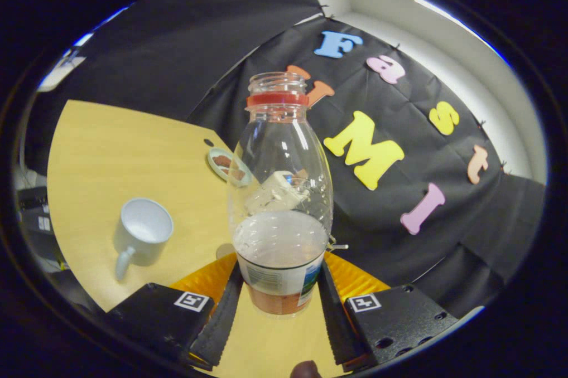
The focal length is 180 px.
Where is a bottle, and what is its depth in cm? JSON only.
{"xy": [278, 172], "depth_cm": 8.4}
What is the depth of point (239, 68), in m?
0.961
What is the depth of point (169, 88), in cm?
77.4
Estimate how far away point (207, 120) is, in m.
1.006
